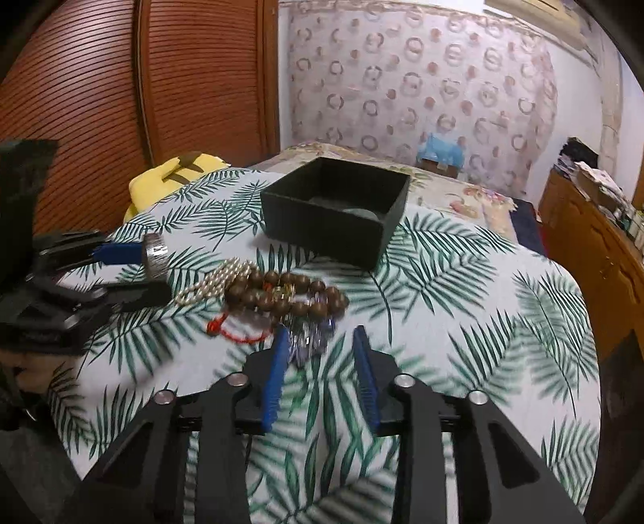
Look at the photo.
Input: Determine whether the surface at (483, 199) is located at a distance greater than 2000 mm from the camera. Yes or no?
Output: no
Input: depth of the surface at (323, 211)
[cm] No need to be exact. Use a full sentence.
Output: In this image, the depth of the surface at (323, 211) is roughly 21 cm.
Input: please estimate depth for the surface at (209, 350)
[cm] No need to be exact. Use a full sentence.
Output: The surface at (209, 350) is at a depth of 17 cm.
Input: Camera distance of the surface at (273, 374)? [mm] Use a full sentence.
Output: Looking through the camera, the surface at (273, 374) is about 85 mm away.
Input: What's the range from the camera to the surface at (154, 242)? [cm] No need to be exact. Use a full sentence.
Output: The depth of the surface at (154, 242) is 13 cm.
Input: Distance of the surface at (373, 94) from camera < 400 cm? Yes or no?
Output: yes
